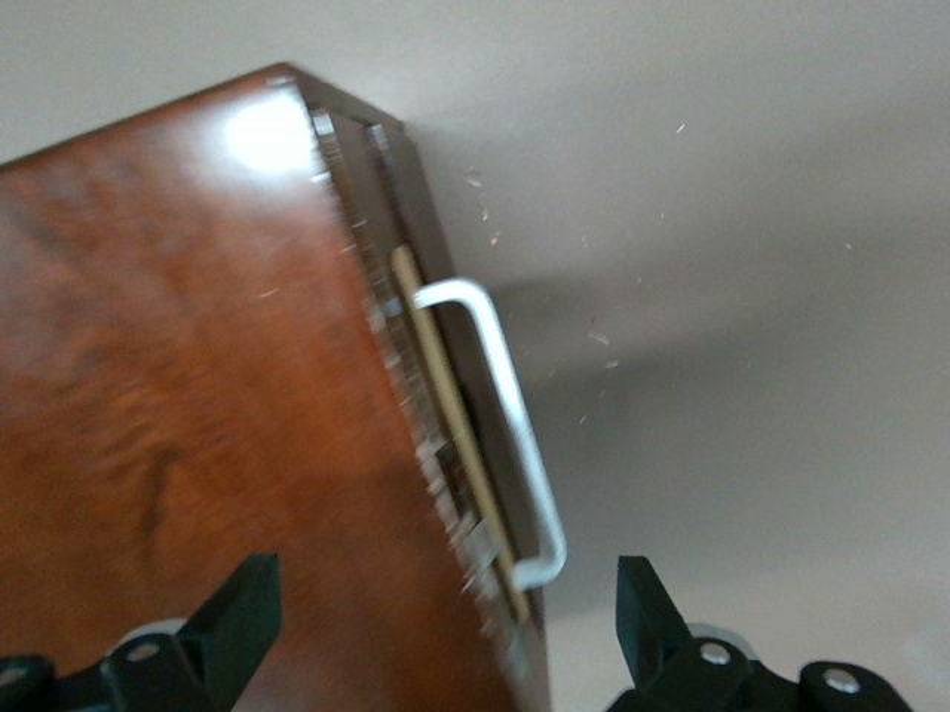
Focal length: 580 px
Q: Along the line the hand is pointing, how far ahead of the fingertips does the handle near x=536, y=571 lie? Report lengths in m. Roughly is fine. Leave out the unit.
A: 0.13
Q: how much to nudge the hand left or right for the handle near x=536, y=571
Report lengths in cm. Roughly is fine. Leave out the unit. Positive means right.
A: 4
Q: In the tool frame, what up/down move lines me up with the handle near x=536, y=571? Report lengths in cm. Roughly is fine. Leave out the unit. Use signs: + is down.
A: 6
